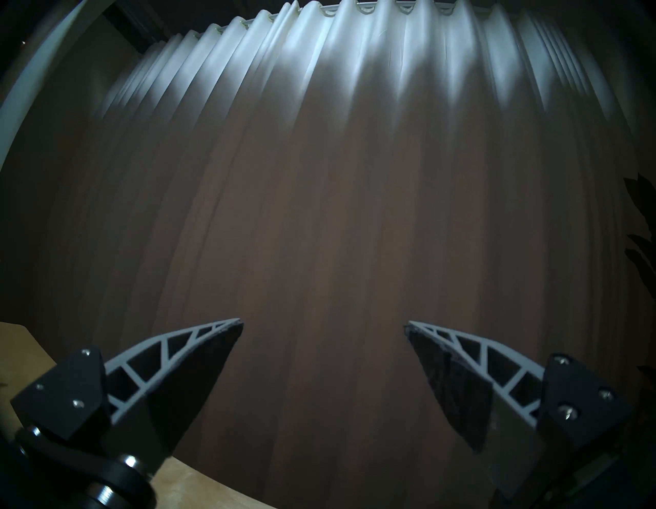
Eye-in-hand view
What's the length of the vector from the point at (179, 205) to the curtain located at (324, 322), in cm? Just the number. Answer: 82.1
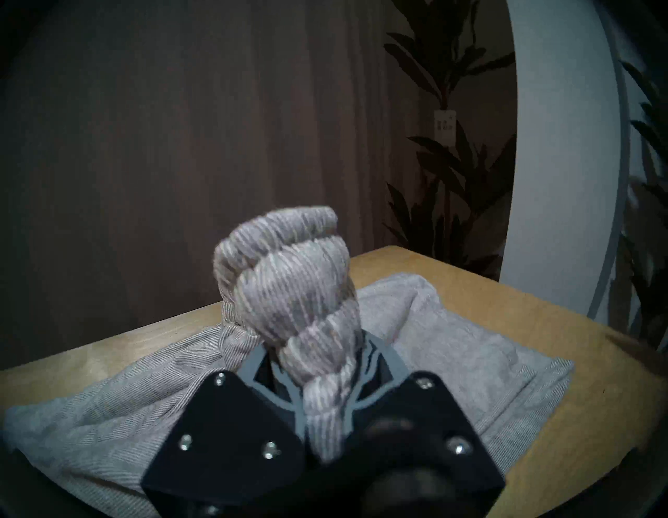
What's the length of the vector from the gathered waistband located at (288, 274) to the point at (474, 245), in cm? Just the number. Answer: 111.2
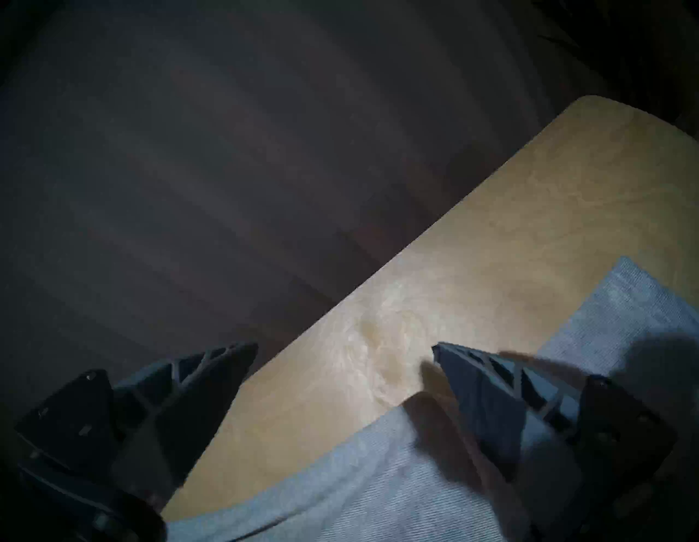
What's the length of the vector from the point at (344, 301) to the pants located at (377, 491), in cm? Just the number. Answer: 17.5
